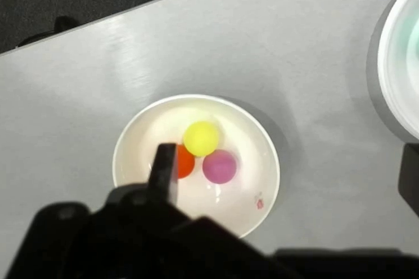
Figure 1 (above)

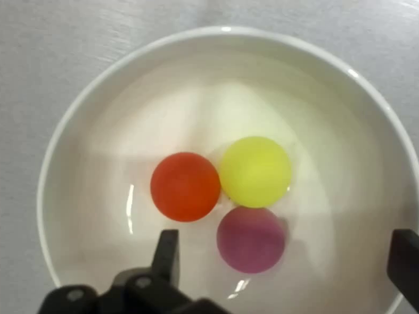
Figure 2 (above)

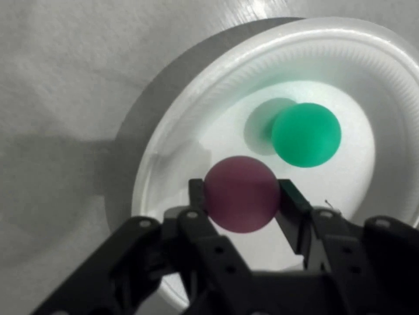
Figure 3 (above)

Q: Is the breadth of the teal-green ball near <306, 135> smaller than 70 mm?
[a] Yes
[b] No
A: a
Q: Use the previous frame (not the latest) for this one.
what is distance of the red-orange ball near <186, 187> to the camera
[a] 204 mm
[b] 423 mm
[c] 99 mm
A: a
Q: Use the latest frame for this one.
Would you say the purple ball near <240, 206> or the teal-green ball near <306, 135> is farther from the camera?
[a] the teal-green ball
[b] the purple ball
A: a
